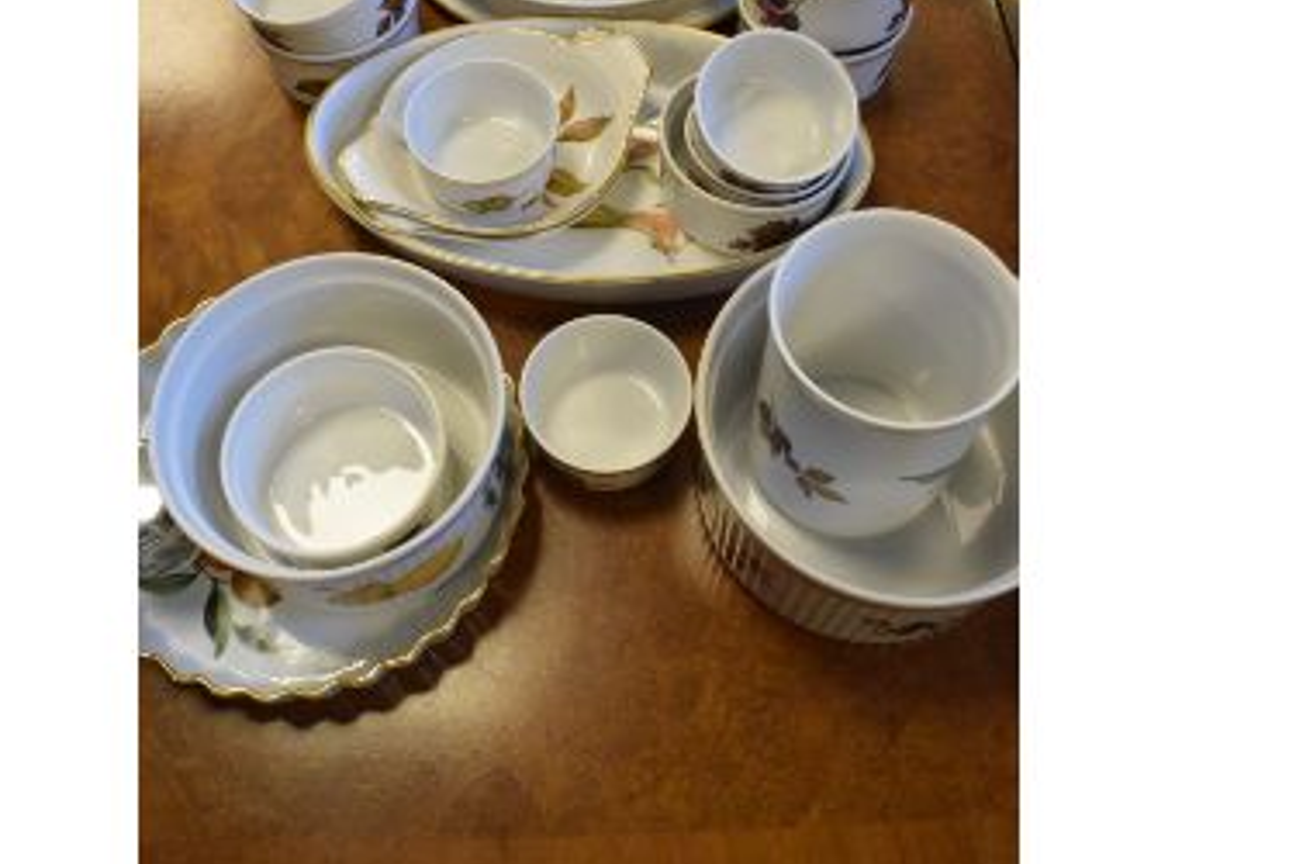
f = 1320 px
Query: will need to grip the white ceramic bowl at column 326, row 323, how wide is it
Result: Approximately 17.5 centimetres.
Query: will need to grip the gold rimmed plate at column 298, row 641, how wide is it
Result: Approximately 18.9 centimetres.
Query: Need depth of the gold rimmed plate at column 298, row 641 from the camera.
Result: It's roughly 63.7 centimetres from the lens.
Query: Give an estimate of the overall length of the large oval dish at column 568, row 247.
Result: Maybe 31.0 centimetres.
Query: Depth of the large oval dish at column 568, row 247 from the viewer?
Result: Its depth is about 75.5 centimetres.
